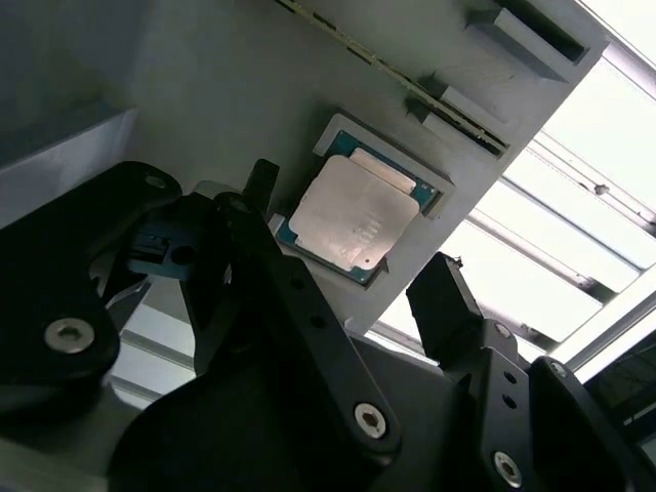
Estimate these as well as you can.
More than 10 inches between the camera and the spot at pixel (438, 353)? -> No.
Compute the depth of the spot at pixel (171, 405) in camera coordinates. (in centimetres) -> 6.1 centimetres, roughly.
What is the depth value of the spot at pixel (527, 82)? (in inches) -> The spot at pixel (527, 82) sits about 6.0 inches away.
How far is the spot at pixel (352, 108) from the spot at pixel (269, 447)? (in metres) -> Just about 0.130 metres.
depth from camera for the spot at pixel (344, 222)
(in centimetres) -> The spot at pixel (344, 222) sits about 16.6 centimetres away.
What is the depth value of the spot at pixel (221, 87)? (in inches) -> The spot at pixel (221, 87) sits about 6.1 inches away.
